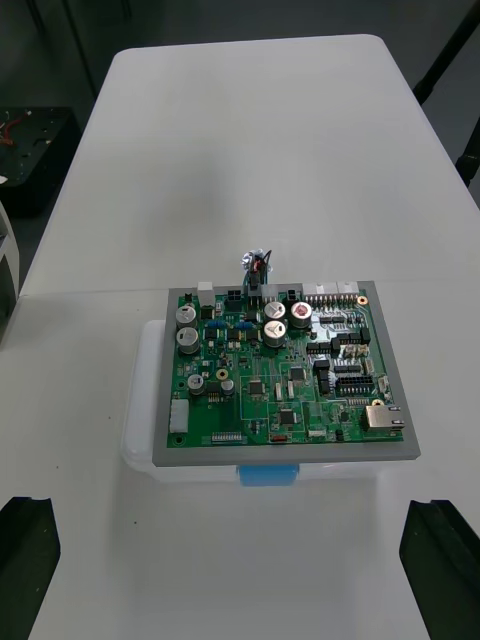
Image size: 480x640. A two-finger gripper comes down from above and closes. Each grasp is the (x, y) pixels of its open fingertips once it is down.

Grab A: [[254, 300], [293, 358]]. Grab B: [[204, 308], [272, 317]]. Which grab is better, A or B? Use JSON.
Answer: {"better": "A", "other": "finger_hits_object"}

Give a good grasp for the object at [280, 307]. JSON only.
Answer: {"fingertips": [[250, 323], [322, 331]]}

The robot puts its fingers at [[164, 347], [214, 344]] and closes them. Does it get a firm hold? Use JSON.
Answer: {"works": true}

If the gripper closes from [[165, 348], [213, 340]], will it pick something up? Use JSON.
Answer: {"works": true}

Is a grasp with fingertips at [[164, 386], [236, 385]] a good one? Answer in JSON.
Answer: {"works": false, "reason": "blocked"}

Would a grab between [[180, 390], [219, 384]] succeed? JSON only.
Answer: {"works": true}

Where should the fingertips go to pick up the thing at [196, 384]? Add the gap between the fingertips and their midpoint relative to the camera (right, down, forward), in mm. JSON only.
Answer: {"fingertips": [[200, 369], [200, 407]], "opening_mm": 33, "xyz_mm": [-27, 52, 310]}

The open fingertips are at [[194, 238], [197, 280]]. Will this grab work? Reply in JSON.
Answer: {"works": false, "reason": "misses"}

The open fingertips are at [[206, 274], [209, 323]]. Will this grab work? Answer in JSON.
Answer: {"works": true}

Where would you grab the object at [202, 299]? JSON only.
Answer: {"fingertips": [[192, 297], [222, 297]]}

